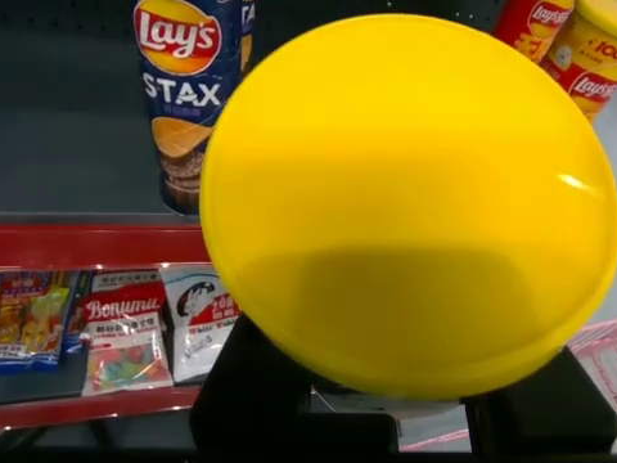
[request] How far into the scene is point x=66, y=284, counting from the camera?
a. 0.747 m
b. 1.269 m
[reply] a. 0.747 m
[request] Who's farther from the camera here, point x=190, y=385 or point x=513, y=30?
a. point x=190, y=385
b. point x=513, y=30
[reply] a. point x=190, y=385
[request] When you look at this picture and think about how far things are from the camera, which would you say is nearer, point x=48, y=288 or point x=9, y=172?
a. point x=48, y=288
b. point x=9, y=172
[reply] b. point x=9, y=172
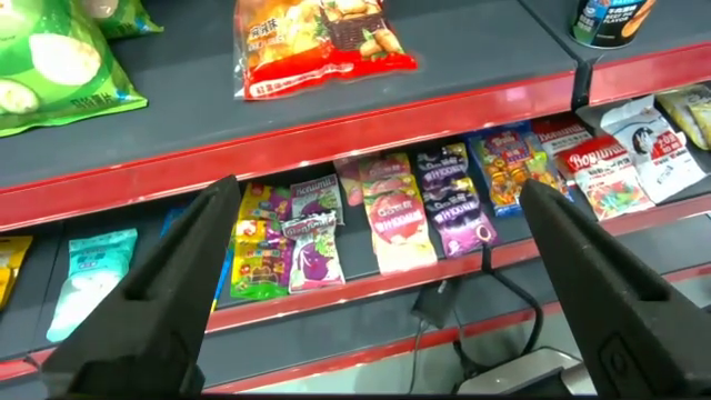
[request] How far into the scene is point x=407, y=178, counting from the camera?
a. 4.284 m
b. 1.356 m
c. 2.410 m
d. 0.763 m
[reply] d. 0.763 m
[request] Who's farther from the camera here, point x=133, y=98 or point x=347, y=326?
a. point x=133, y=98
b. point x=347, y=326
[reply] b. point x=347, y=326
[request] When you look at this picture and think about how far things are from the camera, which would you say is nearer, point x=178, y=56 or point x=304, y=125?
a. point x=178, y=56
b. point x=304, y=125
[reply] b. point x=304, y=125
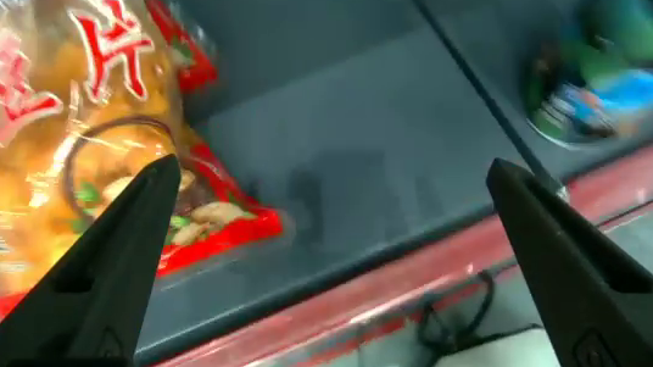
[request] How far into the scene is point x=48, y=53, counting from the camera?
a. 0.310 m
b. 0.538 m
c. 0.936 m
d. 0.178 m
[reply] d. 0.178 m
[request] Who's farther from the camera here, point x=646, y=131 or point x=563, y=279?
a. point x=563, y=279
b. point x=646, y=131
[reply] b. point x=646, y=131
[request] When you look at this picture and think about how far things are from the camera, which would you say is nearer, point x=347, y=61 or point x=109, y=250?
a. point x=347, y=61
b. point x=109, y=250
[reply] b. point x=109, y=250
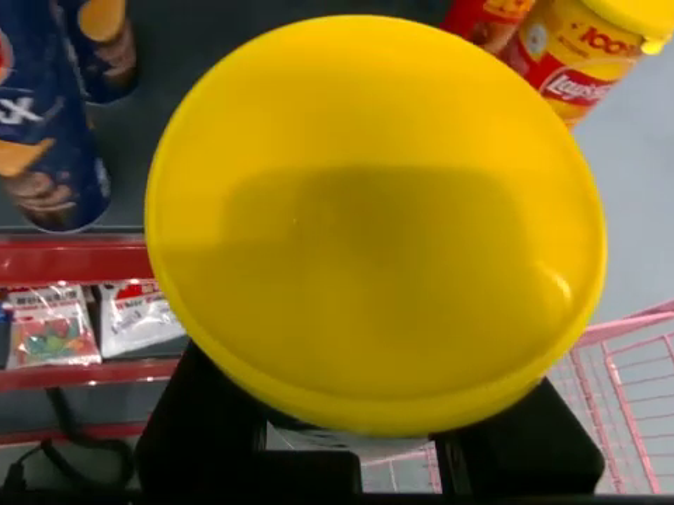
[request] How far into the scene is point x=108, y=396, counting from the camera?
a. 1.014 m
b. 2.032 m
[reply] a. 1.014 m
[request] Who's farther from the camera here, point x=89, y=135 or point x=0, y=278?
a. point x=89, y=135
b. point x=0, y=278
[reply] b. point x=0, y=278
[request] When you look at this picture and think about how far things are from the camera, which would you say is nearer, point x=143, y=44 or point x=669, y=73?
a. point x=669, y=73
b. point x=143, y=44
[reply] b. point x=143, y=44
